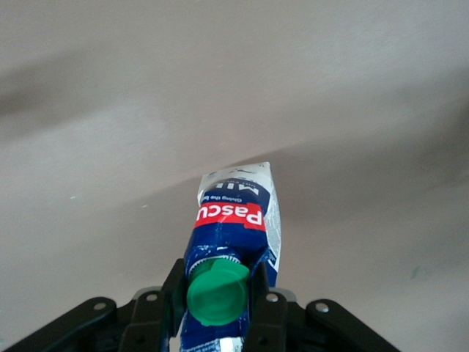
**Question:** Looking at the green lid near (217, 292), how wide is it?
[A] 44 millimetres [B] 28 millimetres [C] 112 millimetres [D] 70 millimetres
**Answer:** B

